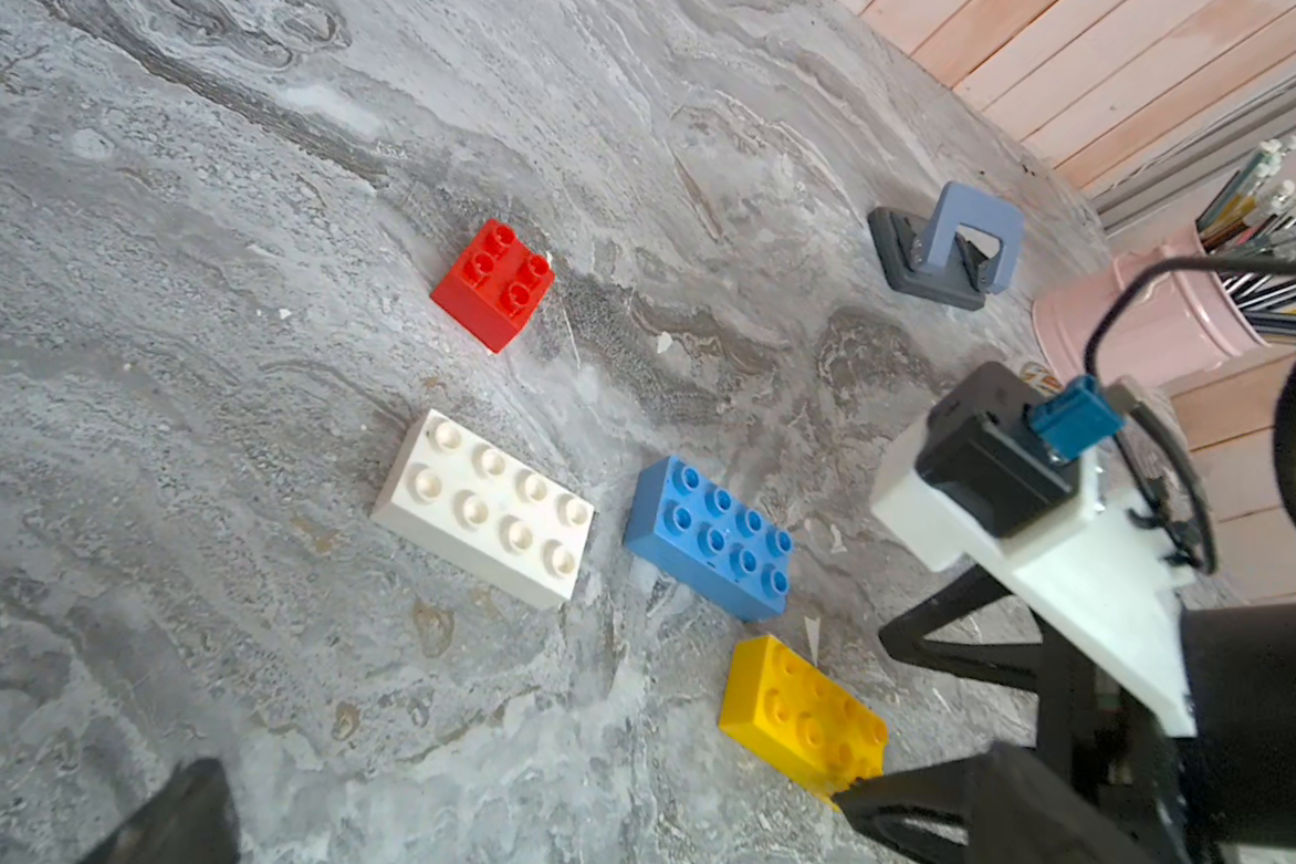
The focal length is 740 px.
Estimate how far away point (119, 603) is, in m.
0.181
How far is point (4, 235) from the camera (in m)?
0.199
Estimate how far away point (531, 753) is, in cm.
22.4
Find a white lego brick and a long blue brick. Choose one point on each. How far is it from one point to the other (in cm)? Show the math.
White lego brick: at (462, 497), depth ~ 22.1 cm
Long blue brick: at (699, 533), depth ~ 27.2 cm
Difference across the image ~ 8.0 cm
Depth difference = 27.2 - 22.1 = 5.1 cm
Total distance = sqrt(difference across the image**2 + depth difference**2) = sqrt(8.0**2 + 5.1**2) = 9.5 cm
